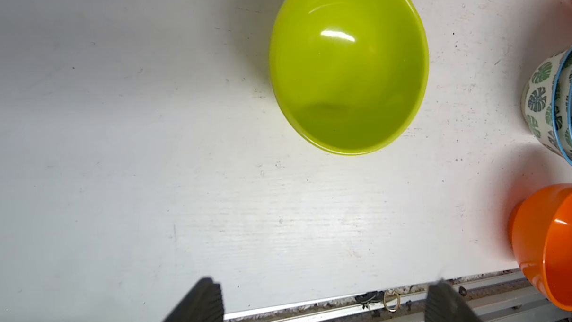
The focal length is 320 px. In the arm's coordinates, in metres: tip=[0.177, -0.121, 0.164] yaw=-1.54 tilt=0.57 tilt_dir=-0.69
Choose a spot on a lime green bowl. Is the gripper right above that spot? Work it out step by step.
Lime green bowl: pixel (349, 40)
Going straight down, the gripper lands at: (247, 176)
Offset right in the image ≈ 0.074 m
Offset up in the image ≈ 0.096 m
Image right, in the arm's axes = (cos(yaw), sin(yaw)) = (cos(-1.54), sin(-1.54)) = (0.031, -1.000)
Image up, in the arm's axes = (-sin(yaw), cos(yaw)) = (1.000, 0.031)
Move = offset right × image right + offset up × image up = 0.074 × (0.031, -1.000) + 0.096 × (1.000, 0.031) = (0.098, -0.071) m
Target = tip + move = (0.177, -0.121) + (0.098, -0.071) = (0.275, -0.192) m
Length of the move = √(0.098² + (-0.071)²) = 0.121 m
Lined up (within 0.02 m)? 0.121 ≥ 0.02, so no
